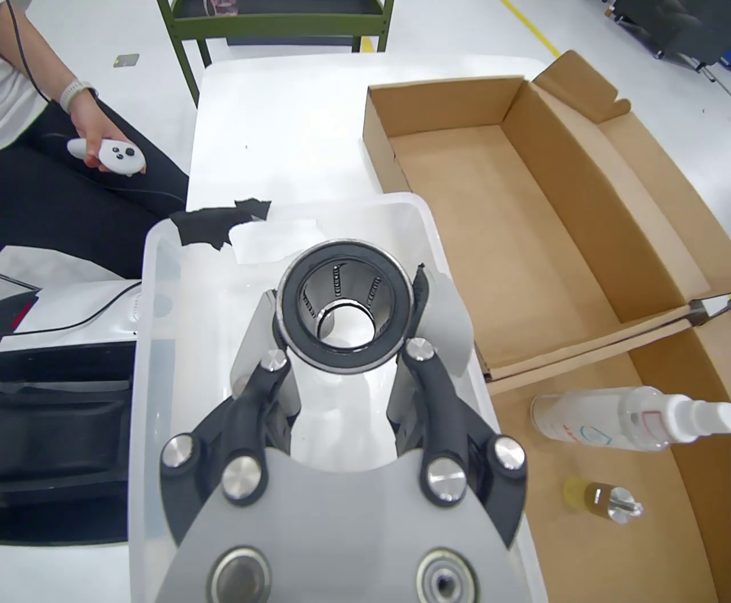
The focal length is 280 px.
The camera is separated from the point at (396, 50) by 1.516 metres.
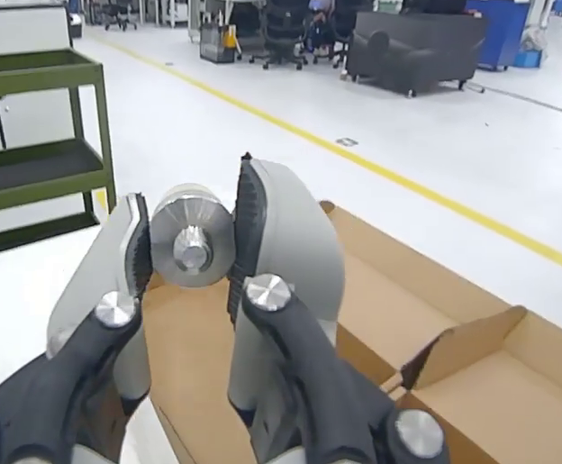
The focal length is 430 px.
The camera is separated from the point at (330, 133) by 2.738 metres.
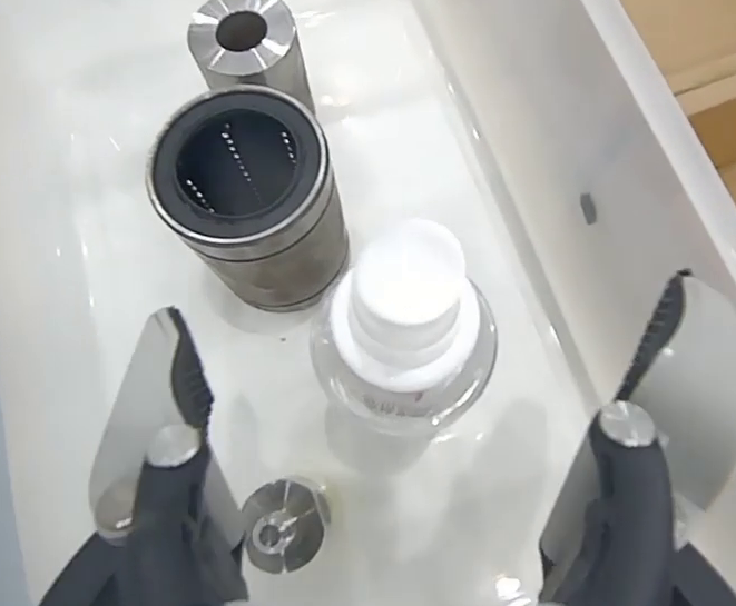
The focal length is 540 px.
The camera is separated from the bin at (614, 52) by 0.124 metres.
